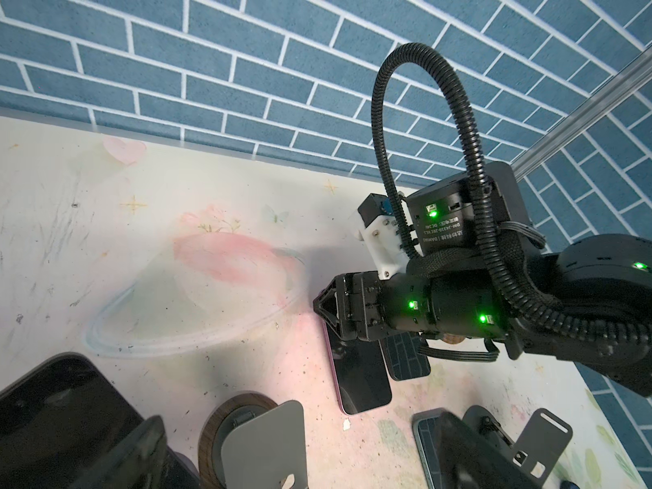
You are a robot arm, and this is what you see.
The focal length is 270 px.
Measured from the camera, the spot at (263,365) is 30.8 cm away.
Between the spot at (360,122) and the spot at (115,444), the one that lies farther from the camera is the spot at (360,122).
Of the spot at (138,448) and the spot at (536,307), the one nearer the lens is the spot at (138,448).
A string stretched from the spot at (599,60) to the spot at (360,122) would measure 41.9 cm.
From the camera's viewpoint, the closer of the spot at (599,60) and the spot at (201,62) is the spot at (201,62).
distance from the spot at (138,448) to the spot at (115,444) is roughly 9.7 cm
